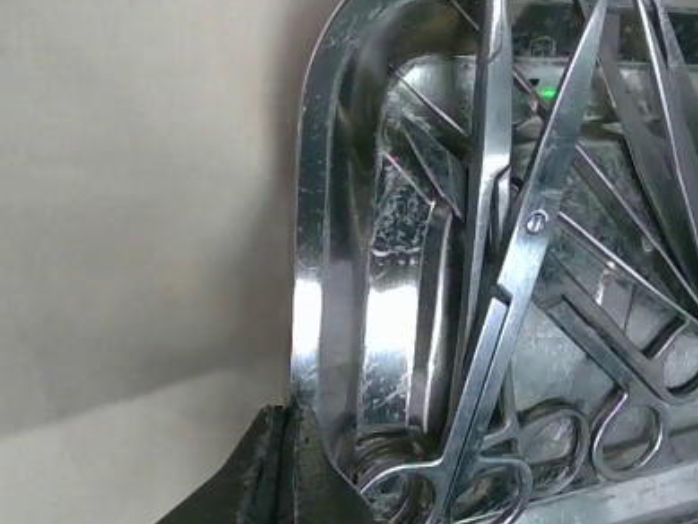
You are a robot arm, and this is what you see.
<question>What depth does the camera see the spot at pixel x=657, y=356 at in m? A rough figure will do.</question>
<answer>0.19 m or so.</answer>
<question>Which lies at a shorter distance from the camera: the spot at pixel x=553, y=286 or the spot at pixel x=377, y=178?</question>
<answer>Looks like the spot at pixel x=377, y=178.</answer>
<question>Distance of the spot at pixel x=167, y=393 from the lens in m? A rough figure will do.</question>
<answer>I'd estimate 0.16 m.</answer>
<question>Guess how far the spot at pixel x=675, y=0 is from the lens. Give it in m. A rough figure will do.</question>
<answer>About 0.15 m from the camera.</answer>
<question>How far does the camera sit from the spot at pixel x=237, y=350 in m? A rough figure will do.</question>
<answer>Around 0.16 m.</answer>
